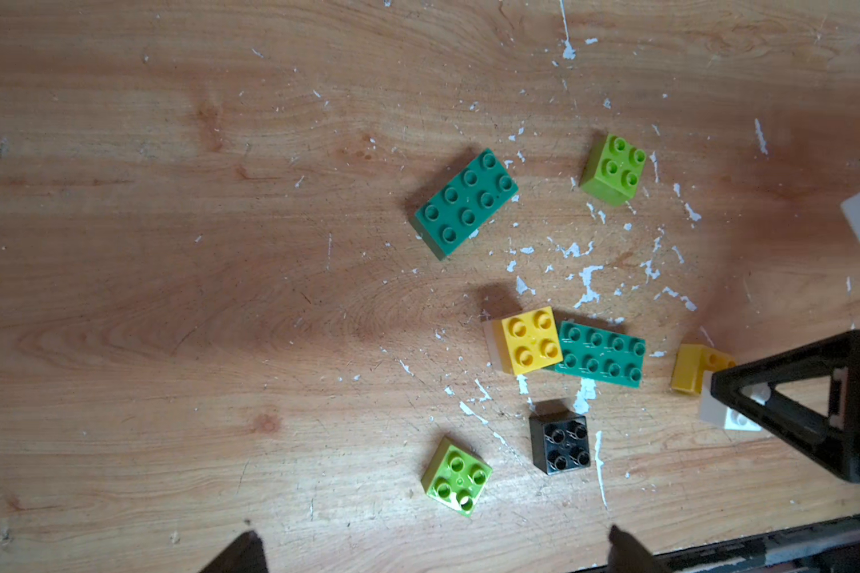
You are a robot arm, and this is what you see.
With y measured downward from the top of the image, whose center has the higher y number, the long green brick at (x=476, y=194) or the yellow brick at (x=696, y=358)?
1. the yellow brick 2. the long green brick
1.
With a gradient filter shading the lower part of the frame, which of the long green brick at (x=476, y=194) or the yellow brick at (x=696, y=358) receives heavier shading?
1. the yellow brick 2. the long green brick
1.
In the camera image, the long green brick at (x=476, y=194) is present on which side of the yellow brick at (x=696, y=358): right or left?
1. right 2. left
2.
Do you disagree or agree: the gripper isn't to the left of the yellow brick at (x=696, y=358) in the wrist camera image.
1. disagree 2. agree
1.
